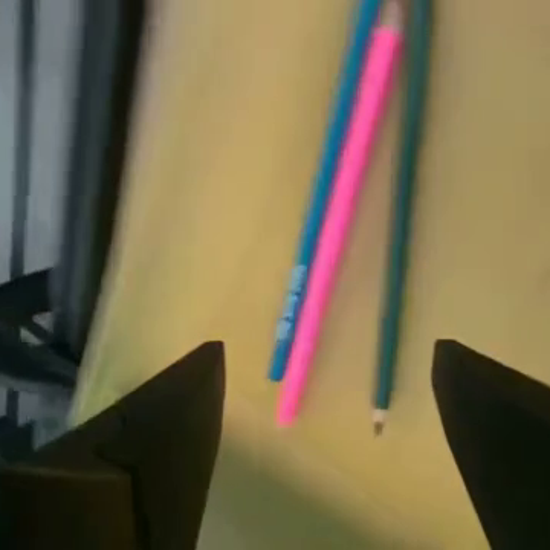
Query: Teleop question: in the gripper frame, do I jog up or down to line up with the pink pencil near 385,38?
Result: Up
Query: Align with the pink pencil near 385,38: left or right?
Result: Right
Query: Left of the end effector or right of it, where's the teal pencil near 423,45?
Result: Right
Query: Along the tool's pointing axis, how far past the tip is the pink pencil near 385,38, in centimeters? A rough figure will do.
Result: 7 centimeters
